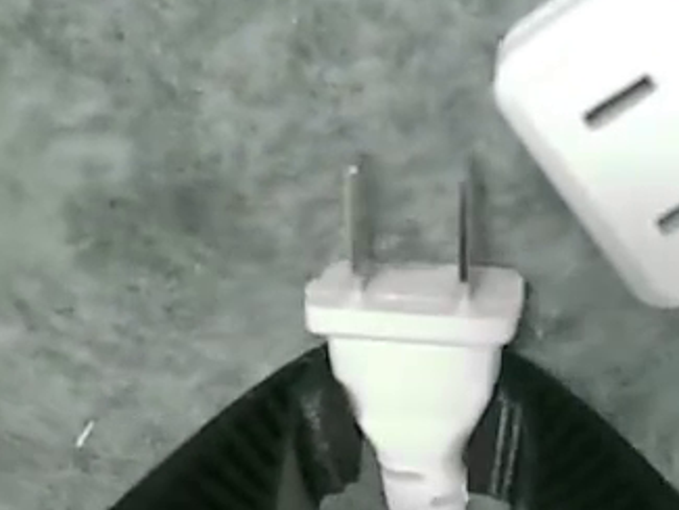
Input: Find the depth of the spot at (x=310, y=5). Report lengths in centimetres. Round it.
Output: around 10 cm
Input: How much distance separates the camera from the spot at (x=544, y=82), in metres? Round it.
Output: around 0.09 m
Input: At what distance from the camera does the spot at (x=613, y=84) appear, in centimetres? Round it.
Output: around 9 cm
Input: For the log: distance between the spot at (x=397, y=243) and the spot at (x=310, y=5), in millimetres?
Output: around 30 mm
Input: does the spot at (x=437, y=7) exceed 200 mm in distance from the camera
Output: nope
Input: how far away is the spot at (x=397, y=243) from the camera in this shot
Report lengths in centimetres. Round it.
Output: around 11 cm
